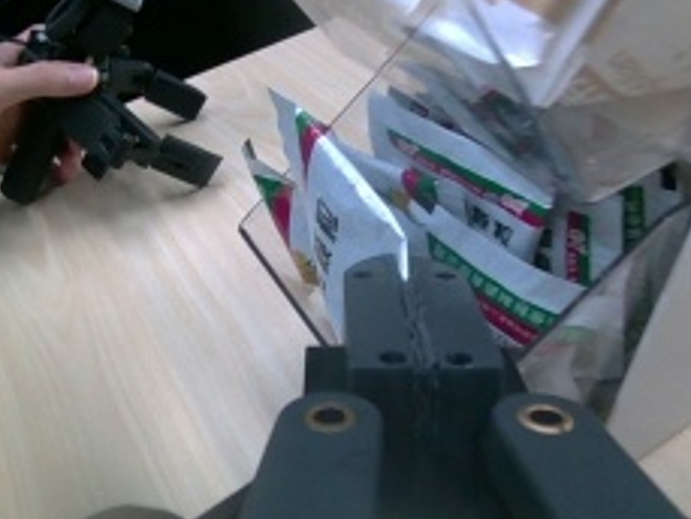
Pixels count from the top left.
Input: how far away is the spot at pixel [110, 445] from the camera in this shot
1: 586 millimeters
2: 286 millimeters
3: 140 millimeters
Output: 2
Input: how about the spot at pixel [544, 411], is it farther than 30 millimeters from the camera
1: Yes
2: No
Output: 1
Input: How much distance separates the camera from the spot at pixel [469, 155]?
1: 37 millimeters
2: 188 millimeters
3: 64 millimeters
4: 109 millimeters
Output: 2
